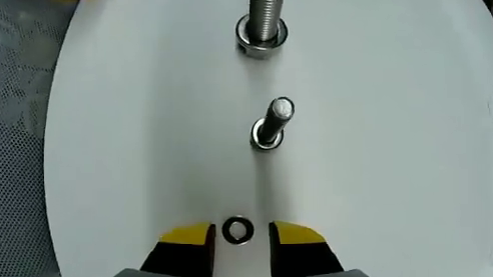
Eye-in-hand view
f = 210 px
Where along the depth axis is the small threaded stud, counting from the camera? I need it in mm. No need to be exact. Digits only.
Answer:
91
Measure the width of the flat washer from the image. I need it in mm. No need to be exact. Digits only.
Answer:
20
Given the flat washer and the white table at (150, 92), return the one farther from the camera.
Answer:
white table
